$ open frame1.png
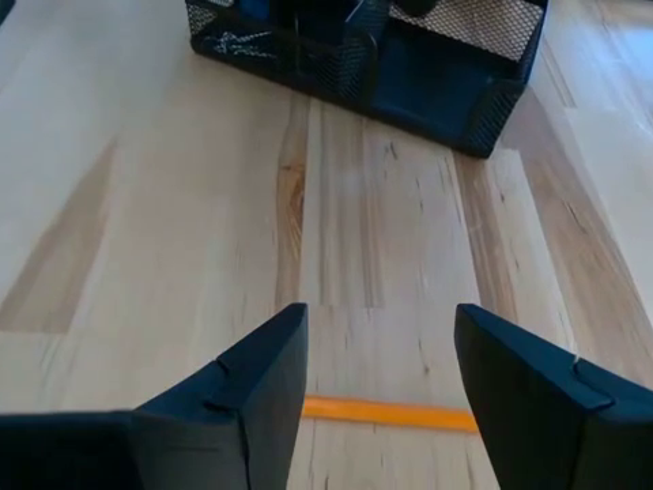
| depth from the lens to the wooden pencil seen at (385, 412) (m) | 0.175 |
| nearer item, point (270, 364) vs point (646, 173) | point (270, 364) |
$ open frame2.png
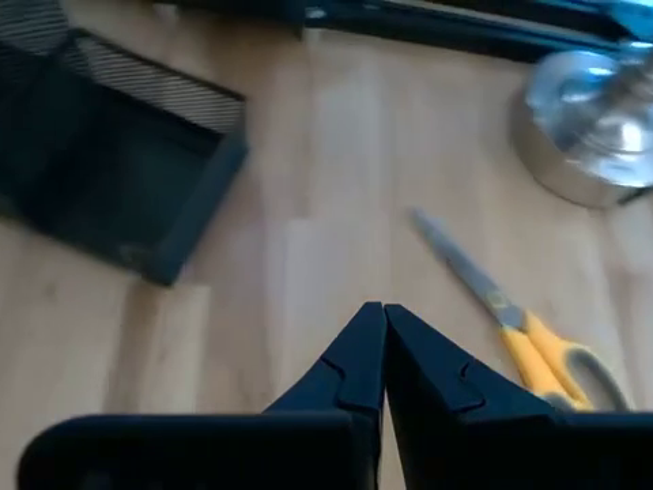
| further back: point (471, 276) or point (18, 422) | point (471, 276) |
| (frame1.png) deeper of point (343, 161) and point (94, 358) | point (343, 161) |
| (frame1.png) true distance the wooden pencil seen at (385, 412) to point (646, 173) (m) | 0.233 |
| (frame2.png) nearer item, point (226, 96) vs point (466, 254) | point (226, 96) |
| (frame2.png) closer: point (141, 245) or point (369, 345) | point (369, 345) |
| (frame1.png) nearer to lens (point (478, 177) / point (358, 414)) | point (358, 414) |
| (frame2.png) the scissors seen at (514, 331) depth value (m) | 0.267 |
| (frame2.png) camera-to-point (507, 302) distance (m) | 0.277 |
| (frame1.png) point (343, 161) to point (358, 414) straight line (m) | 0.138 |
